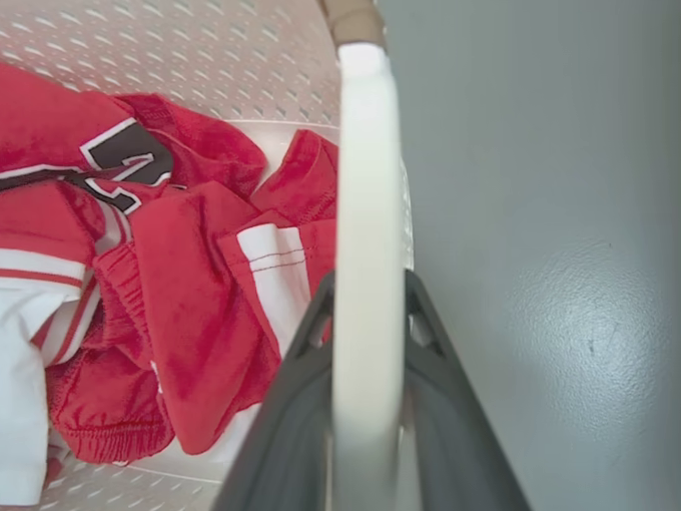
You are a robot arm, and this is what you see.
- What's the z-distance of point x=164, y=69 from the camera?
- 195 millimeters from the camera.
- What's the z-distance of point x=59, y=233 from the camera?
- 205 millimeters from the camera.
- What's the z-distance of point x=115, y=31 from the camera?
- 173 millimeters from the camera.
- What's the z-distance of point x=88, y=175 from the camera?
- 216 millimeters from the camera.
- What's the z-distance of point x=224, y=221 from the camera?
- 209 millimeters from the camera.
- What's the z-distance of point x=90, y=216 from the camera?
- 211 millimeters from the camera.
